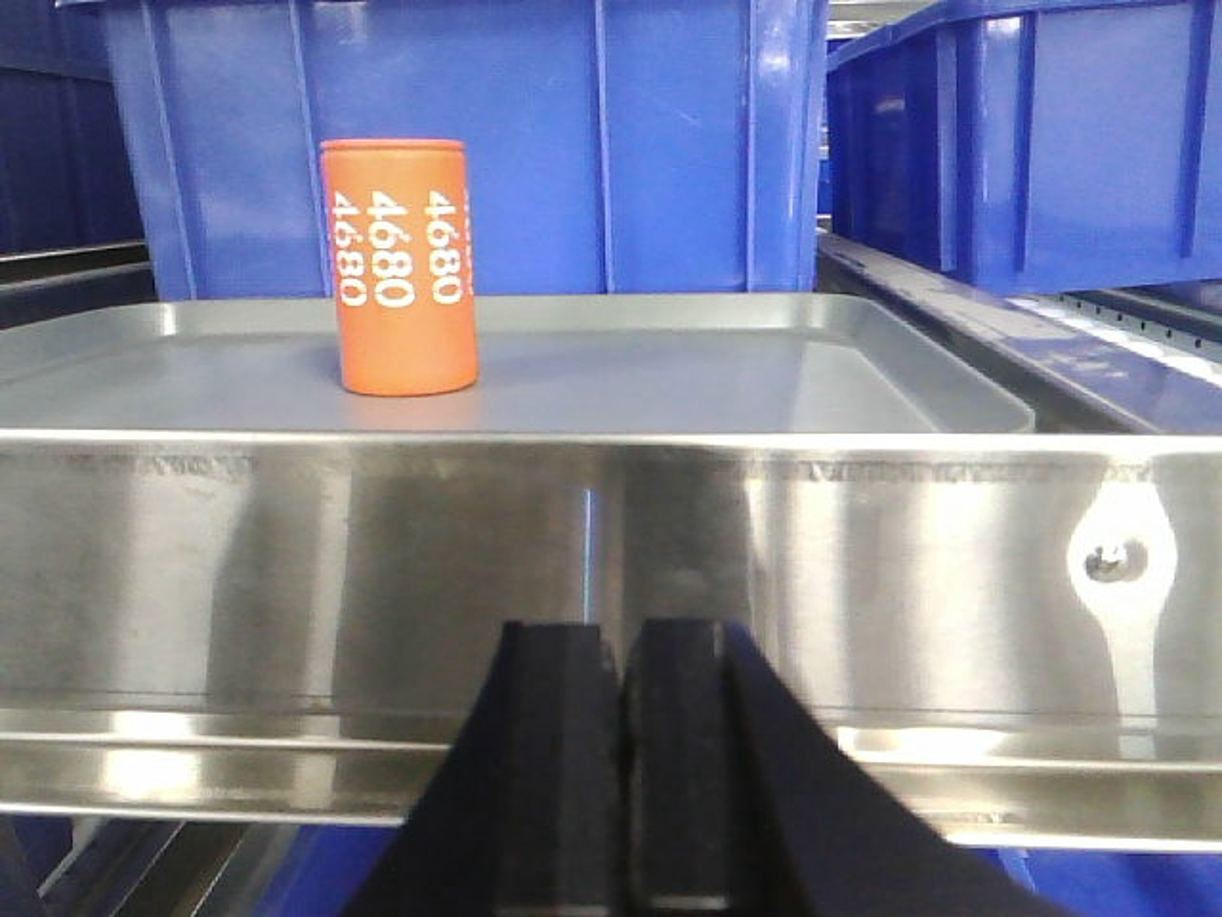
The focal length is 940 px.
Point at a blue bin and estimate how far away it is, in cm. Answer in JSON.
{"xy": [1028, 144], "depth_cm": 54.0}
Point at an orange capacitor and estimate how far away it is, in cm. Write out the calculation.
Pixel: (396, 191)
Edge pixels: (392, 140), (409, 393)
Apparent size = sqrt((409 - 392)^2 + (393 - 140)^2) = 254 px
Real size ≈ 8.0 cm
Depth = focal length * real size / apparent size = 940 * 8.0 / 254 = 29.6 cm
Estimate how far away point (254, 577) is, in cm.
20.9
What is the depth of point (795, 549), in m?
0.202
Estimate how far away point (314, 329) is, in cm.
44.9
